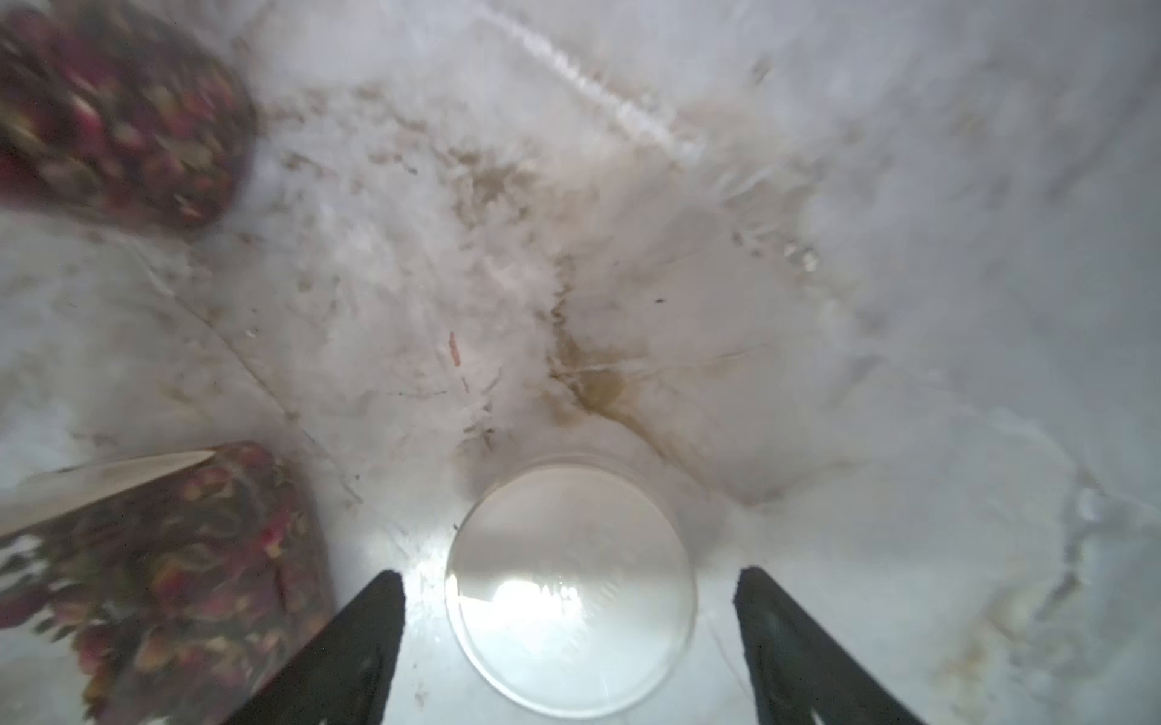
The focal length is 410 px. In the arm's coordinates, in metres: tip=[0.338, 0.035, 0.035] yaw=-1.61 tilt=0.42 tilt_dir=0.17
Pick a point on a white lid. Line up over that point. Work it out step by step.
White lid: pixel (570, 572)
Going straight down, the gripper lands at: (577, 572)
Gap right in the image ≈ -0.001 m
Gap up in the image ≈ 0.000 m
Image right, in the arm's axes = (cos(yaw), sin(yaw)) = (cos(-1.61), sin(-1.61)) = (-0.039, -0.999)
Image up, in the arm's axes = (-sin(yaw), cos(yaw)) = (0.999, -0.039)
Move = gap right * image right + gap up * image up = -0.001 * (-0.039, -0.999) + 0.000 * (0.999, -0.039) = (0.000, 0.001) m
Goal = tip + move = (0.338, 0.035) + (0.000, 0.001) = (0.338, 0.036) m
Distance to move = sqrt(0.000^2 + 0.001^2) = 0.001 m
Already lined up (within 0.02 m)? 0.001 < 0.02, so yes
